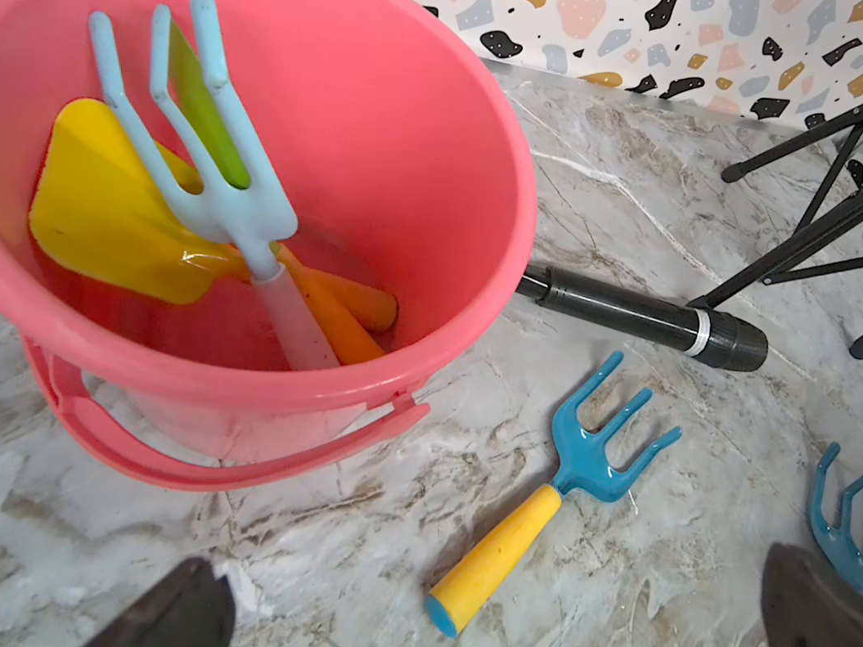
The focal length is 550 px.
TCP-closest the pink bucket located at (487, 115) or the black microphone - the pink bucket
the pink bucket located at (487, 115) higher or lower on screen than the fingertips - higher
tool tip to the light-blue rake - 21 cm
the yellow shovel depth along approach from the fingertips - 15 cm
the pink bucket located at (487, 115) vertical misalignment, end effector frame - up by 3 cm
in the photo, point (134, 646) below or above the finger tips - below
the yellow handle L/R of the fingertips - right
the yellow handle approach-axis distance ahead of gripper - 18 cm
